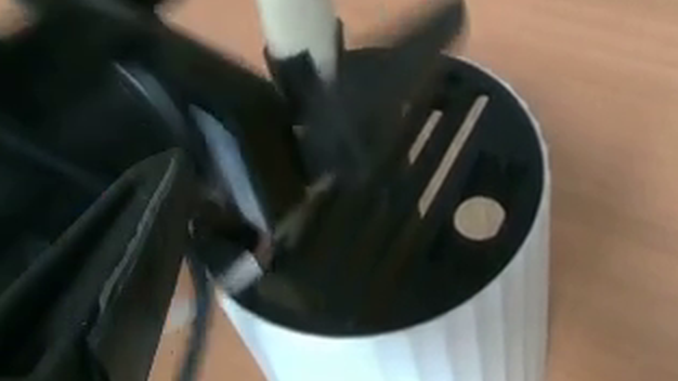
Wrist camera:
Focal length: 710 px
Q: What's the range from the camera to the point at (x=588, y=5) (cm)?
A: About 62.5 centimetres.
Q: How far is the point at (x=570, y=323) from where the picture was taken (cm)?
A: Around 45.0 centimetres.
Q: What's the depth to the point at (x=568, y=20) (cm)?
A: 62.1 centimetres or so.
Q: How far do you reckon the point at (x=676, y=81) is from the point at (x=588, y=5) (cm)?
A: 11.6 centimetres
Q: For this image, determine the depth of the point at (x=494, y=20). Report lengths in cm.
A: 64.6 centimetres or so.
Q: Tell me the distance from the viewpoint to the point at (x=676, y=81). Report lengths in cm.
A: About 55.7 centimetres from the camera.
Q: does the point at (x=618, y=254) sit closer to the lens than the point at (x=202, y=16) does
A: Yes.
